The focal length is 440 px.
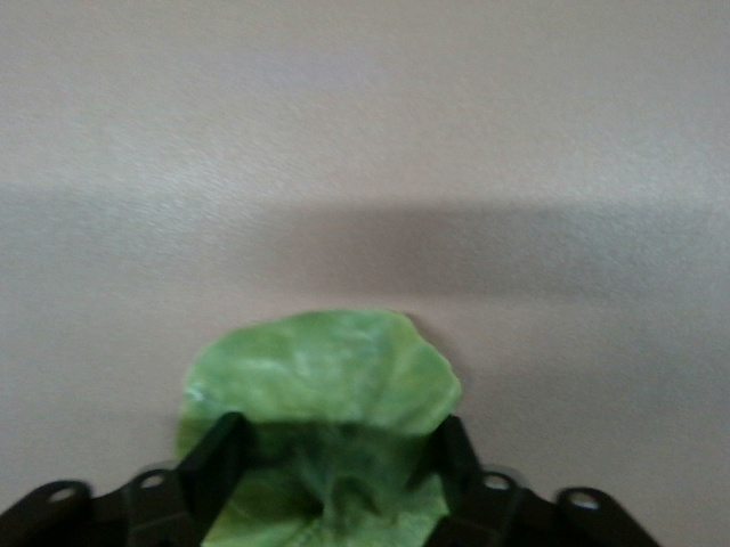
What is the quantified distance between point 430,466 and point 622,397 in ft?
0.23

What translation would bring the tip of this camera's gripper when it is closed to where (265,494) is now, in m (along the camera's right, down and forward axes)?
(-0.023, 0.008, -0.021)

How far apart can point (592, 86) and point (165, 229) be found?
0.459 feet

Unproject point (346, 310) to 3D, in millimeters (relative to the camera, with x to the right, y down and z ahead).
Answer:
(-7, 10, 141)

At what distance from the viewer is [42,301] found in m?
0.14

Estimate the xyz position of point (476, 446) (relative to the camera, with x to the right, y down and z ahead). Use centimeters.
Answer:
(3.6, 5.7, 14.9)

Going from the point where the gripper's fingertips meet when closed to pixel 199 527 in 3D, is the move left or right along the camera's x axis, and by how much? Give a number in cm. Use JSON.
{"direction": "left", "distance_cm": 3.6}

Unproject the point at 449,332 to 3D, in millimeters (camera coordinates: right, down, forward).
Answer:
(26, 17, 144)

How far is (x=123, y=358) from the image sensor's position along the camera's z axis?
0.14 metres

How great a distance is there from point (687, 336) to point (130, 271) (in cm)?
18.2

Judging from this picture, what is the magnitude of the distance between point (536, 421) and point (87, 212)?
16.0 centimetres

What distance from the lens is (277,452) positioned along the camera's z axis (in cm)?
14.1

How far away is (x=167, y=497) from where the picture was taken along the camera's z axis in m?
0.10

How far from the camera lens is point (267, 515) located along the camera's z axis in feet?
0.47

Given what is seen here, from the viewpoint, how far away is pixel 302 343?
136mm

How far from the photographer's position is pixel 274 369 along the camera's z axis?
0.446 ft

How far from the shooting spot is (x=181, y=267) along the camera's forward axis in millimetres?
139

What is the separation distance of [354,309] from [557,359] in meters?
0.07

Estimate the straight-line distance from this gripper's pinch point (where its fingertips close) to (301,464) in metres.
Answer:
0.03

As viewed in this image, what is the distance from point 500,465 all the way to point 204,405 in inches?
3.96

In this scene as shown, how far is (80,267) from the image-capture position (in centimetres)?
13.9
